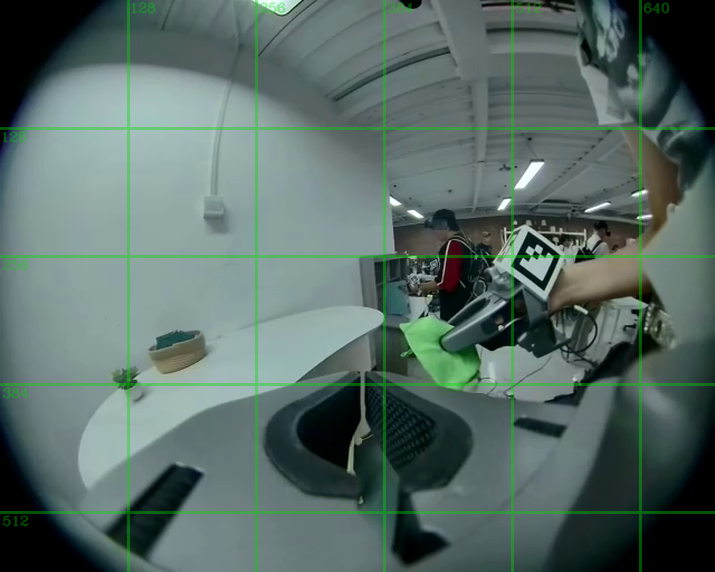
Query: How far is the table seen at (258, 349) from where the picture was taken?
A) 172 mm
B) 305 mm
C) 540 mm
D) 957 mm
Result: C
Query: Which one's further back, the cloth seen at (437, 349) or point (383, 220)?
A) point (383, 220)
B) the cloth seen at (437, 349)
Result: A
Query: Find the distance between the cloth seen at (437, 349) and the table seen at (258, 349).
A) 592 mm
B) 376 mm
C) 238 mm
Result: A
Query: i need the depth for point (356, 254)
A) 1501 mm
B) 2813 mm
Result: A
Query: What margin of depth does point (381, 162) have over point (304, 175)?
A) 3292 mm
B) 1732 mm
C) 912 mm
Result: C
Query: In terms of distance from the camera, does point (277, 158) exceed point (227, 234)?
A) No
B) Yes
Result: B
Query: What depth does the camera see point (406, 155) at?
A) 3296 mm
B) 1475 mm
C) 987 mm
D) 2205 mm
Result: D
